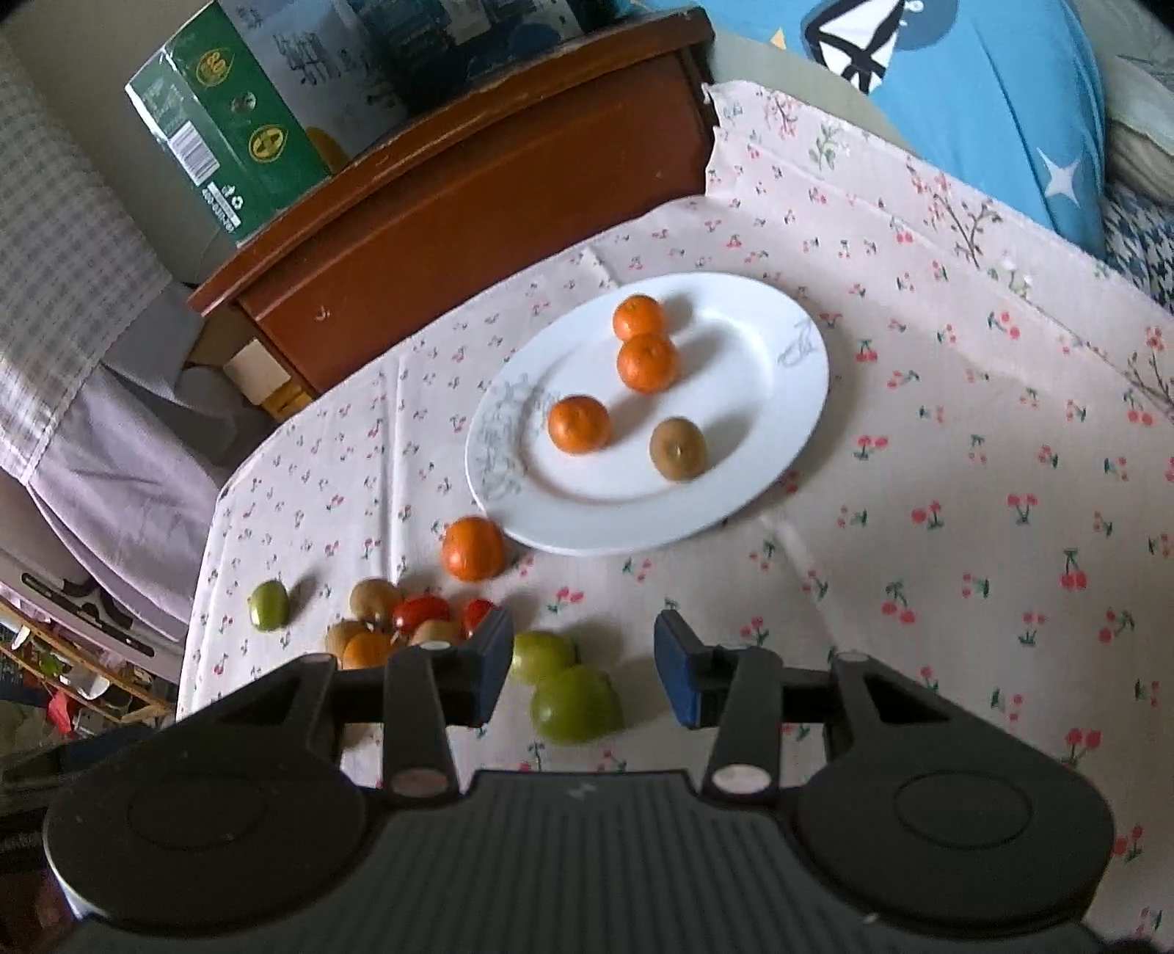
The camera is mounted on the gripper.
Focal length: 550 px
### Is the loose orange mandarin narrower than 70 millimetres or not?
A. Yes
B. No
A

### To place the loose orange mandarin at the white oval ceramic plate at pixel (771, 456), which direction across the image would it travel, left or right?
A. left
B. right
B

